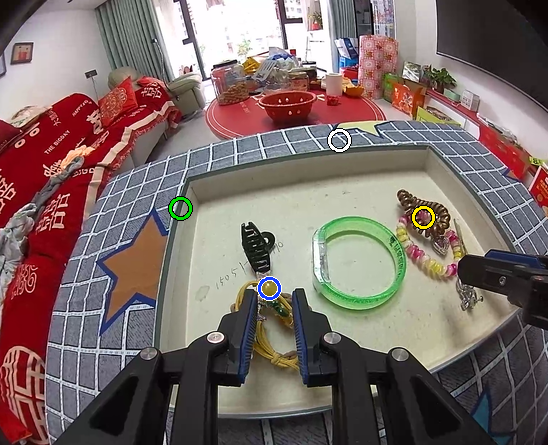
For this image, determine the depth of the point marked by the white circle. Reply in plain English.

The distance between the lens and the point marked by the white circle is 30.1 centimeters.

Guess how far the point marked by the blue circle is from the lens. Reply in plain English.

The estimated depth of the point marked by the blue circle from the camera is 13.0 centimeters.

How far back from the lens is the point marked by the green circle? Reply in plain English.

The point marked by the green circle has a depth from the camera of 19.5 centimeters.

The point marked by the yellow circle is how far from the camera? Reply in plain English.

The camera sees the point marked by the yellow circle at a depth of 16.1 centimeters.

